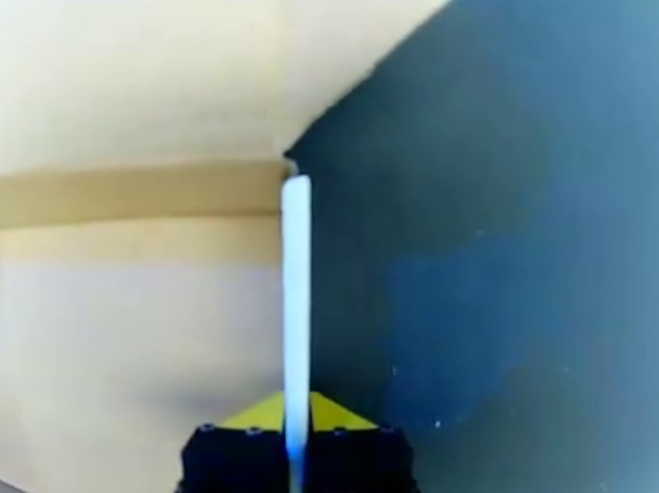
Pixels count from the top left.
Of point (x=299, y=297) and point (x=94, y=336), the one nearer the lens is point (x=299, y=297).
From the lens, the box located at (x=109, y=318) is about 101 mm away.
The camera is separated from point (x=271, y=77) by 98 mm.
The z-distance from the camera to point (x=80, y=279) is 100 mm.
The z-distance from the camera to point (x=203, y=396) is 102 mm.
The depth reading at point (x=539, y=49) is 117 mm.
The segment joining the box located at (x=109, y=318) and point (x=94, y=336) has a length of 11 mm.
